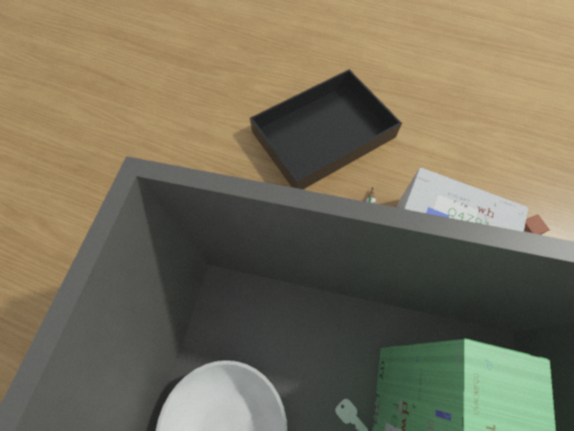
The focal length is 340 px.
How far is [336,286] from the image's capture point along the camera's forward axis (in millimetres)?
383

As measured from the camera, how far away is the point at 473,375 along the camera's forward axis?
0.217 meters

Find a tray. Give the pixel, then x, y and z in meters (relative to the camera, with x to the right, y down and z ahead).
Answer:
(324, 128), at (0.057, -0.133, 0.516)

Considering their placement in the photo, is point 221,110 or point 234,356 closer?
point 234,356

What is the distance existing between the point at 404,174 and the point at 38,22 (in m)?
0.724

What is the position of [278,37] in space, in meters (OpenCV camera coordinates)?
(-0.015, -0.322, 0.607)

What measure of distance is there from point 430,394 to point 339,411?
0.455ft

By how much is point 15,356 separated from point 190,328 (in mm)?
204

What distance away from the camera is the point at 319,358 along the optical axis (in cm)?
38.1

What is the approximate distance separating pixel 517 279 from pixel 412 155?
0.937ft

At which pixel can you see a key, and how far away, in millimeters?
(350,414), 355 millimeters

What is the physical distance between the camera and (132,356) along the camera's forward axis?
27.7cm

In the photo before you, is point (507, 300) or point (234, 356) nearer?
point (507, 300)

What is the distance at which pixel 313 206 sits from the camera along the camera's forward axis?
0.220 m

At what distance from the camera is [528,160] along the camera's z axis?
49.0 cm

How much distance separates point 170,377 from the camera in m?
0.375

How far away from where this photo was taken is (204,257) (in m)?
0.397

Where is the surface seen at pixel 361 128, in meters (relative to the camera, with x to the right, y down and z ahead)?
(0.115, -0.133, 0.515)

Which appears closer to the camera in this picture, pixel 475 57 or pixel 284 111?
pixel 284 111
